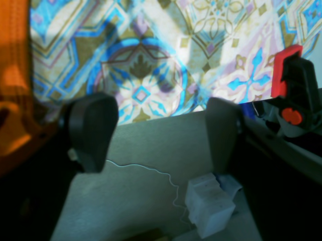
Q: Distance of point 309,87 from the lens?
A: Approximately 0.189 m.
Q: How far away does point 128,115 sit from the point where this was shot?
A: Approximately 0.156 m.
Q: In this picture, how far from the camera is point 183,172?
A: Approximately 1.558 m.
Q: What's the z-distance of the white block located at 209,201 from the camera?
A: Approximately 1.577 m.
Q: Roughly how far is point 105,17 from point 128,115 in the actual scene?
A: Approximately 0.074 m.
